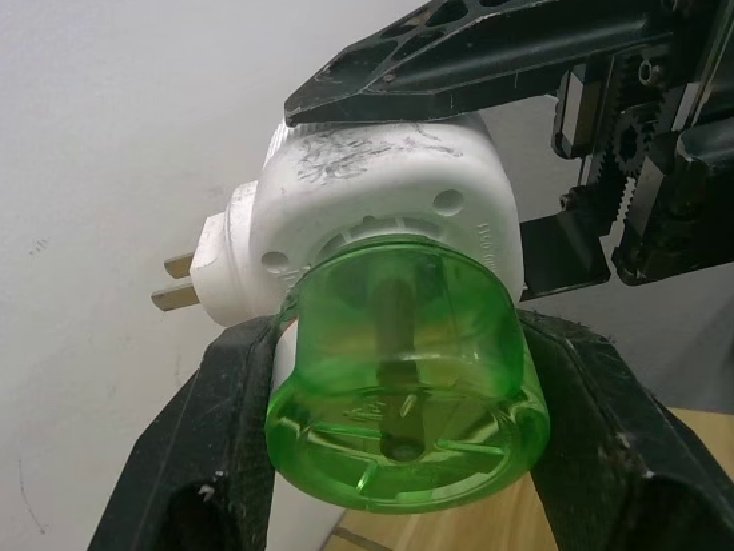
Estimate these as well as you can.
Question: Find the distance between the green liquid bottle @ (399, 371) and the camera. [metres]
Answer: ~0.065 metres.

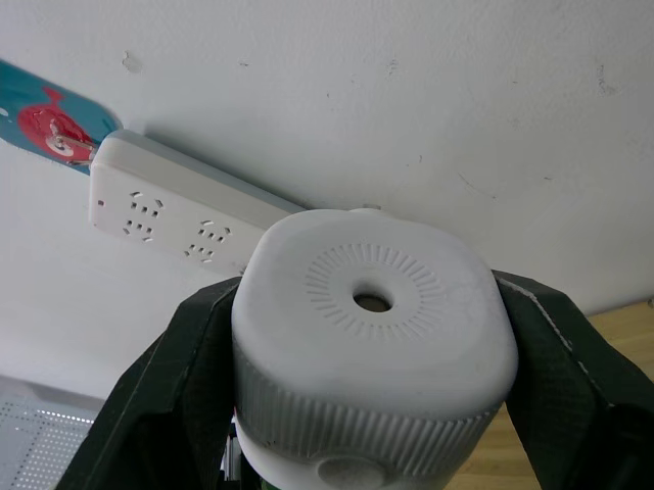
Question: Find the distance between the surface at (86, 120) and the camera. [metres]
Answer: ~0.231 metres.

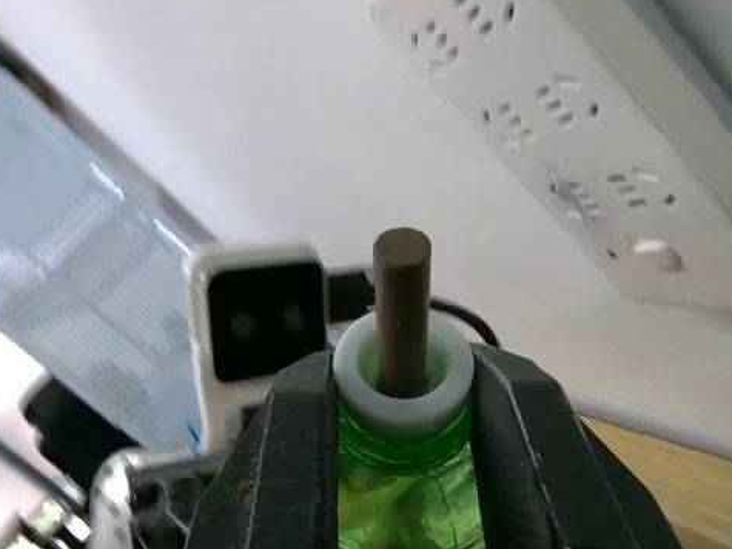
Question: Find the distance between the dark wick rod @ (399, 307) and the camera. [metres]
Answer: ~0.080 metres.

